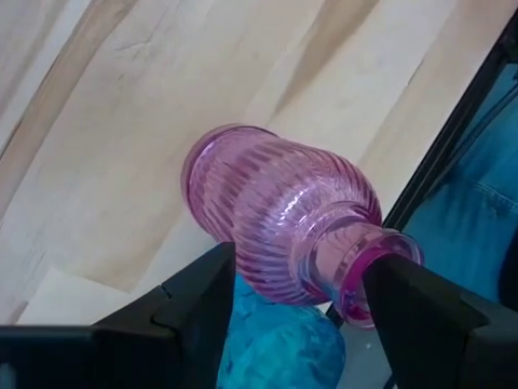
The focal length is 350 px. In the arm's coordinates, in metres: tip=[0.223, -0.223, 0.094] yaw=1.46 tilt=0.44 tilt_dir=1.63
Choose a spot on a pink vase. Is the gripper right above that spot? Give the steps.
Pink vase: at (286, 220)
Spot straight below the gripper: (304, 258)
Gap right in the image ≈ -0.001 m
Gap up in the image ≈ 0.010 m
Image right, in the arm's axes = (cos(yaw), sin(yaw)) = (cos(1.46), sin(1.46)) = (0.111, 0.994)
Image up, in the arm's axes = (-sin(yaw), cos(yaw)) = (-0.994, 0.111)
Move = gap right × image right + gap up × image up = -0.001 × (0.111, 0.994) + 0.010 × (-0.994, 0.111) = (-0.010, 0.000) m
Goal = tip + move = (0.223, -0.223) + (-0.010, 0.000) = (0.213, -0.223) m
Distance to move = √((-0.010)² + 0.000²) = 0.010 m
Lined up (within 0.02 m)? 0.010 < 0.02, so yes
